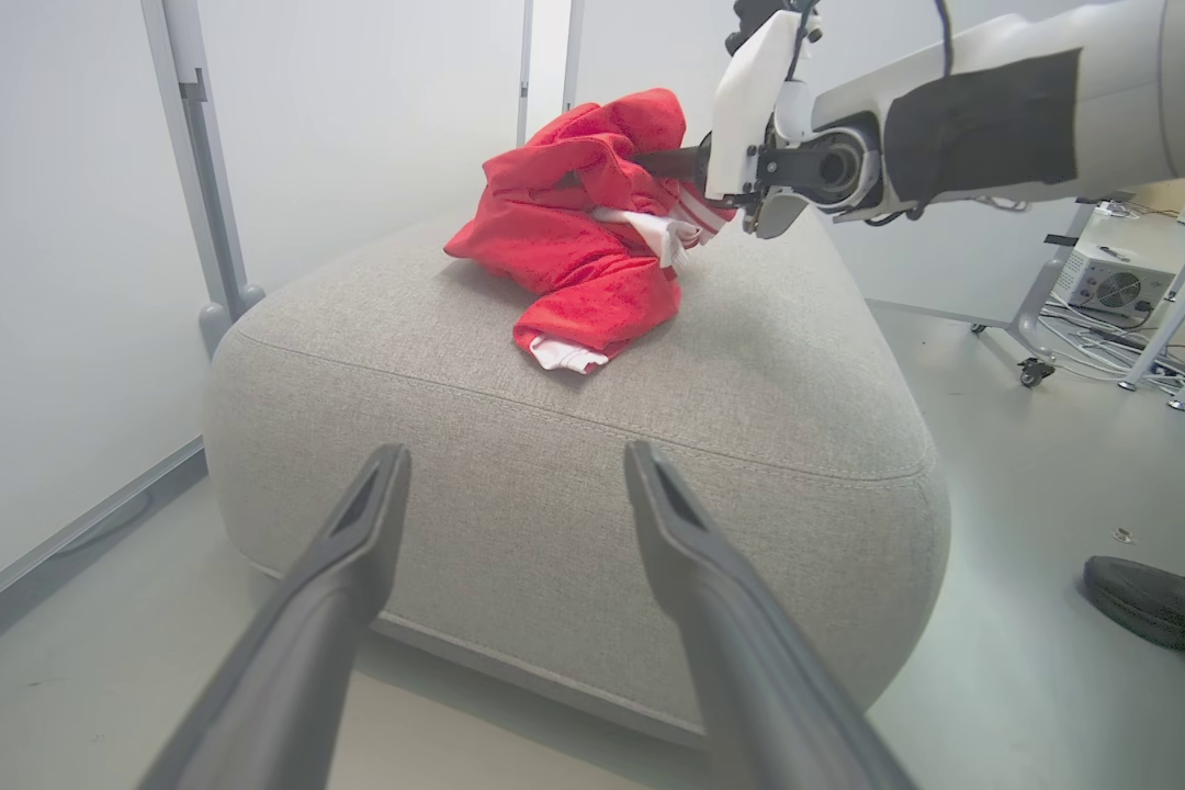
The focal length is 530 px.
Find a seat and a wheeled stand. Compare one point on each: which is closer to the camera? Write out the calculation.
Seat: at (757, 374), depth ≈ 34.6 cm
Wheeled stand: at (1034, 318), depth ≈ 121.1 cm
Compare the depths: 34.6 < 121.1
Closer: seat
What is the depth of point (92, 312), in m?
0.545
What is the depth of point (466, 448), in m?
0.347
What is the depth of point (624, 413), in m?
0.330
